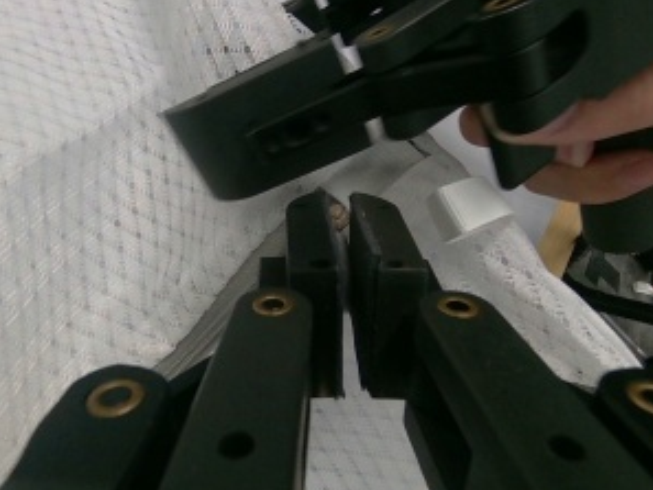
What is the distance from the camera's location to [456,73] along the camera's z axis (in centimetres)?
10.6

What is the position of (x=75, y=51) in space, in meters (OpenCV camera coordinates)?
(-0.091, -0.070, 0.168)

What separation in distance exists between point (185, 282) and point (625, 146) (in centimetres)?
14.7

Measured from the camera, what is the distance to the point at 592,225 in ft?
0.574

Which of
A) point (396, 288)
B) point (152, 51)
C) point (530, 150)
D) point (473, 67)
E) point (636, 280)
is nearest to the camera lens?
point (396, 288)

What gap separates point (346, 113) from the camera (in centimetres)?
11.8

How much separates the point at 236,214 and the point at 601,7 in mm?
124

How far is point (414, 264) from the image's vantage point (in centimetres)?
8.4

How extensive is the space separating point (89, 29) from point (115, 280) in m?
0.098

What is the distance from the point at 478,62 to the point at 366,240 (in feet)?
0.151

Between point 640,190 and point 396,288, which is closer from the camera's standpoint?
point 396,288

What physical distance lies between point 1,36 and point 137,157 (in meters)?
0.062

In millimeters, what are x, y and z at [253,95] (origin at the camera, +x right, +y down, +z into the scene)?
(-18, -37, 117)

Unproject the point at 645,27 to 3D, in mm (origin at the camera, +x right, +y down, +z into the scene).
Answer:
(68, -46, 104)

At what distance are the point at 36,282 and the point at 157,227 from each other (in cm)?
4.0

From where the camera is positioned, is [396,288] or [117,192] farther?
[117,192]

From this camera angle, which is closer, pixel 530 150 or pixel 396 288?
pixel 396 288

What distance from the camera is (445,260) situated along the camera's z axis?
17.1 cm

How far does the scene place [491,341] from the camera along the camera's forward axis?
6.8cm

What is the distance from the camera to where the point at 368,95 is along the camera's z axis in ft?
0.381

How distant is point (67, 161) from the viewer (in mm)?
149

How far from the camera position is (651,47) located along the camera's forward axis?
107 mm

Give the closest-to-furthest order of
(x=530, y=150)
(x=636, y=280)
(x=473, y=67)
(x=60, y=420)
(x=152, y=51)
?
1. (x=60, y=420)
2. (x=473, y=67)
3. (x=530, y=150)
4. (x=152, y=51)
5. (x=636, y=280)
